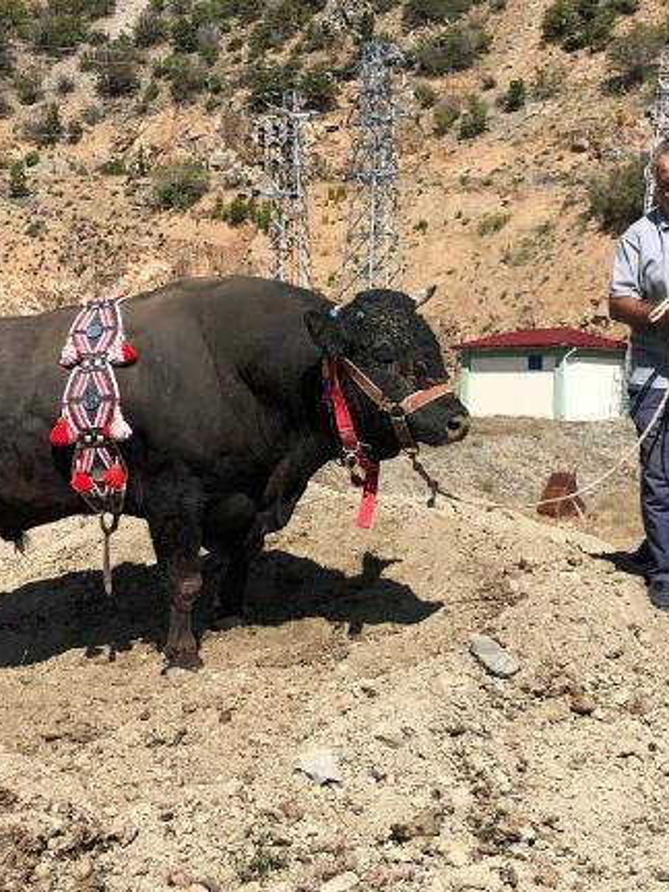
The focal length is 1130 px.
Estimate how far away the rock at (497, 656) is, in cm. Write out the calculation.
Edges: (472, 638), (513, 675)
True size ≈ 33.2 cm
Size in the image = √((513 - 472)² + (675 - 638)²) = 55 px
Depth = focal length × true size / size in the image = 1130 × 33.2 / 55 = 682.1 cm
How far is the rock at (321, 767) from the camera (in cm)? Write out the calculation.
Edges: (295, 765), (340, 765)
True size ≈ 23.3 cm
Size in the image = 340 - 295 = 45 px
Depth = focal length × true size / size in the image = 1130 × 23.3 / 45 = 585.1 cm
